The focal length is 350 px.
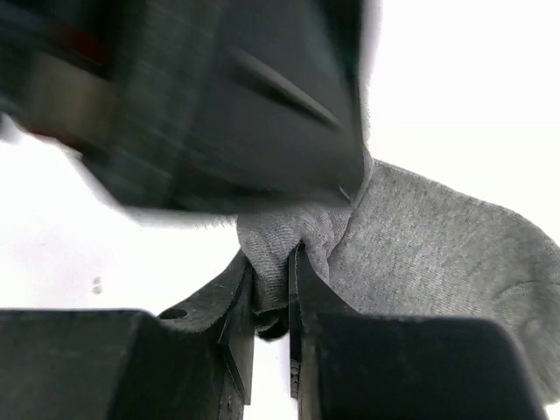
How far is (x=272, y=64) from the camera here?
6.5cm

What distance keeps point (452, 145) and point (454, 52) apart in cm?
4.6

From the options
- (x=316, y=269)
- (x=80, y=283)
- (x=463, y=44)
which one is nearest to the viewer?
(x=316, y=269)

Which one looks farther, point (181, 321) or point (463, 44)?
point (463, 44)

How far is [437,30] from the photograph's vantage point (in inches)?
6.58

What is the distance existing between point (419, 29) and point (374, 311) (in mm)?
138

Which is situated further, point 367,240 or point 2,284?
point 2,284

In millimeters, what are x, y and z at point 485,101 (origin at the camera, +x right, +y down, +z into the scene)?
(94, -50, 162)

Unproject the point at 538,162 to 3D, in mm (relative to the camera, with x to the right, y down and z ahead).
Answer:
(115, -21, 156)

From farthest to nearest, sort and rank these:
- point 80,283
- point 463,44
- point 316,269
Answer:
point 80,283 > point 463,44 > point 316,269

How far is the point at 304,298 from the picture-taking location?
8.5 cm

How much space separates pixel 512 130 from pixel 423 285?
84 mm

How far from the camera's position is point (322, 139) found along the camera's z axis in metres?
0.087

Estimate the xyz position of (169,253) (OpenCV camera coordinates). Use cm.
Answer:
(-6.3, 2.4, 18.3)

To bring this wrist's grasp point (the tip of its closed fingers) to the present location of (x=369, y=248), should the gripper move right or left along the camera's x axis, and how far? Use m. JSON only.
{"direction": "right", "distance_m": 0.043}

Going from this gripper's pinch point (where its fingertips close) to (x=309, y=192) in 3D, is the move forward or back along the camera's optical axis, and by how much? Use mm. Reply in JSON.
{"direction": "back", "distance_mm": 56}

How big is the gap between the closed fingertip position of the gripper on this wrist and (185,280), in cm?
6.1

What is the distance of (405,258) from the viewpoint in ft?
0.509

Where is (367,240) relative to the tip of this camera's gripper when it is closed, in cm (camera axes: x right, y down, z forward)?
(4.2, -0.4, 1.0)

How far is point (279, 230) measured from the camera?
0.124m

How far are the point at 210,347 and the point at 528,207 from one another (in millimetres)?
160

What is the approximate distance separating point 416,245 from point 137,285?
14.4 cm

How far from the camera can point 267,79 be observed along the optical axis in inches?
2.59

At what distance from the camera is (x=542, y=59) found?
158 mm

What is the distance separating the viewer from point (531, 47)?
16.0cm

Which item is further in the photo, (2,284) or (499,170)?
(2,284)

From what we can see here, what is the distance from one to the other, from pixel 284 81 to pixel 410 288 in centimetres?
11.8
